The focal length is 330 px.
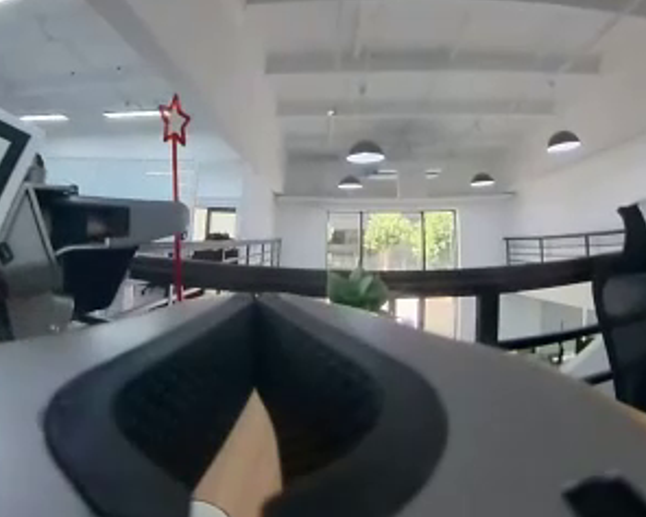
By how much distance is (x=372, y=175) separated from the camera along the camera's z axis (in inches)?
278.91

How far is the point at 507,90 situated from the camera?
5012mm

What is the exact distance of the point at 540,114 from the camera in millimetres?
5431

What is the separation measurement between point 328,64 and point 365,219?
359.8 centimetres

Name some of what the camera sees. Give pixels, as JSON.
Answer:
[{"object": "star", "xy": [177, 116]}]

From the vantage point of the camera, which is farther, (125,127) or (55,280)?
(125,127)

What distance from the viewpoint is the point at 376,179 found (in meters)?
7.124

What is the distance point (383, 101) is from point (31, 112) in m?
7.218

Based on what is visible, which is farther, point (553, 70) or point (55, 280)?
point (553, 70)

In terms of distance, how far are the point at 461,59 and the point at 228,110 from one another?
3.551m

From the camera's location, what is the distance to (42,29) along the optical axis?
106.38 inches

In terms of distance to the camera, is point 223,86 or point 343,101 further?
point 343,101

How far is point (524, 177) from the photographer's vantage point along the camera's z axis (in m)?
6.809

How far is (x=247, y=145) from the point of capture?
12.799 ft

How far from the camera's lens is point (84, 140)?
17.815ft

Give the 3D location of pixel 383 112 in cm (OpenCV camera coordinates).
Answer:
(114.7, -250.0, 550.8)

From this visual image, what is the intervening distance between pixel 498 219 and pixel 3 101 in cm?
1136.7

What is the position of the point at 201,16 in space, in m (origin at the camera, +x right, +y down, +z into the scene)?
(-0.882, -1.788, 1.902)
